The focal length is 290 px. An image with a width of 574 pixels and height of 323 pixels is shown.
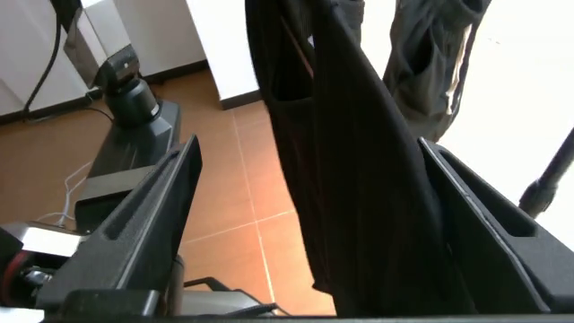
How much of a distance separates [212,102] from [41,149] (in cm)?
136.4

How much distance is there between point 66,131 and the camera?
2326 millimetres

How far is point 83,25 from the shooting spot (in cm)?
37.4

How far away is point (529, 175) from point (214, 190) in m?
1.471

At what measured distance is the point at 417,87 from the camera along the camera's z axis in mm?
421

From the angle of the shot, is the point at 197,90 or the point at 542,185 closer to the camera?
the point at 542,185

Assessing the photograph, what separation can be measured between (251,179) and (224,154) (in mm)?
293

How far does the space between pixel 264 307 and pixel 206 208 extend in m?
0.778

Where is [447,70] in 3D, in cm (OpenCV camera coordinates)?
(28.2, -16.1, 50.1)

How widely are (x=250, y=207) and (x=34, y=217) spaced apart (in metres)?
1.303

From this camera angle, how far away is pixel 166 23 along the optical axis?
7.477ft

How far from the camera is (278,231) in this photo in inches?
54.30

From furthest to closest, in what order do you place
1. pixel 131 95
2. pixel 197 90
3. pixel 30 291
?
pixel 197 90 > pixel 131 95 > pixel 30 291

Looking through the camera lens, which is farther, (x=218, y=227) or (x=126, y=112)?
(x=218, y=227)

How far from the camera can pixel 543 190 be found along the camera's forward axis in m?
0.388

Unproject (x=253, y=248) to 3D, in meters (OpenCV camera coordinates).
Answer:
(-0.150, 0.399, 1.331)

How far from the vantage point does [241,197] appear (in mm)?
1551

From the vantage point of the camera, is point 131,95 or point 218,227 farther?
point 218,227

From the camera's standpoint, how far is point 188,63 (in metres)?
2.531

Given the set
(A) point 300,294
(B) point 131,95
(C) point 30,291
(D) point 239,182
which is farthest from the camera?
(D) point 239,182

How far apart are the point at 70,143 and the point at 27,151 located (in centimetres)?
36.6

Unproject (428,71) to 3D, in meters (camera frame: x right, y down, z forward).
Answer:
(0.200, -0.128, 0.402)

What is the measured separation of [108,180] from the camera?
474 mm
